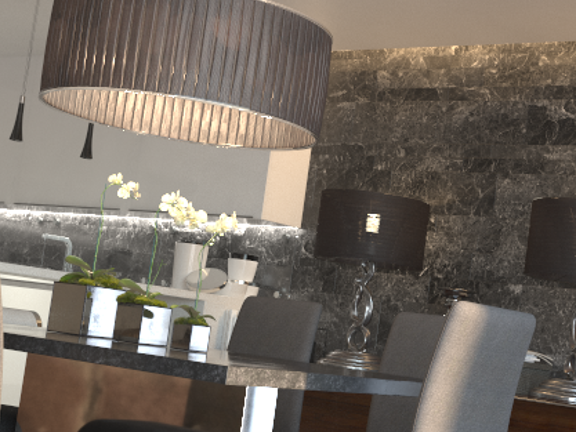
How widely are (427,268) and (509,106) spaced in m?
1.00

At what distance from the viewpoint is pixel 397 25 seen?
635 centimetres

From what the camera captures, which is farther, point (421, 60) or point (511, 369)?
point (421, 60)

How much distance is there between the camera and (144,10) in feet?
10.7

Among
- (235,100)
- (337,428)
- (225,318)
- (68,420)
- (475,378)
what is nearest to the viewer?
(475,378)

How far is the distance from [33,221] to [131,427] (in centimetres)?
566

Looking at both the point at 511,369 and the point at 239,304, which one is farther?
the point at 239,304

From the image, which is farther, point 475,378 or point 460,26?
point 460,26

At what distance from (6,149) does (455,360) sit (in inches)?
254

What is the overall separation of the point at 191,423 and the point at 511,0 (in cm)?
306

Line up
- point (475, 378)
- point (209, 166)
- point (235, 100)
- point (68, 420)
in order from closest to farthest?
point (475, 378) < point (235, 100) < point (68, 420) < point (209, 166)

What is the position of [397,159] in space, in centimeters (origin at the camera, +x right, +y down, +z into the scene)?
(63, -32, 694)

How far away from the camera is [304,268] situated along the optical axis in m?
7.26

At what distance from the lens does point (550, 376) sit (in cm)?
608

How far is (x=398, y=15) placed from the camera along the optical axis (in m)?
6.16

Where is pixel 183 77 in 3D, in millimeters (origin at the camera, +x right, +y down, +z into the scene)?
(-266, -357, 3221)

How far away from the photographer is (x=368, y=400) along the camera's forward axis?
234 inches

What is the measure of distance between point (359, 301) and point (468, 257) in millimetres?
637

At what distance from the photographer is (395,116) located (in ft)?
23.0

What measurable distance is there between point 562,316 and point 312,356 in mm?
1440

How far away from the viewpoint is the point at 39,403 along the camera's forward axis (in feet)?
12.1

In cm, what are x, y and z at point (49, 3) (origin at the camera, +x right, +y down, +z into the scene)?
(-132, -119, 707)

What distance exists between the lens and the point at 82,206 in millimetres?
8090
